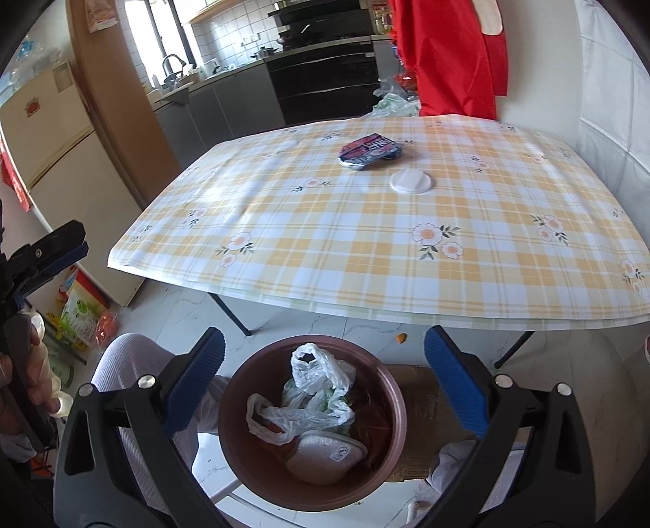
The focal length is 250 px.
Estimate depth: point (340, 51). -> Approximately 141.7 centimetres.
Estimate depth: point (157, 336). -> Approximately 87.7 centimetres.
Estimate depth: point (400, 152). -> Approximately 44.2 centimetres.
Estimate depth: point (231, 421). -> Approximately 29.2 centimetres.
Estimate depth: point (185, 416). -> Approximately 6.6 centimetres.
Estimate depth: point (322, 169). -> Approximately 45.4 centimetres.
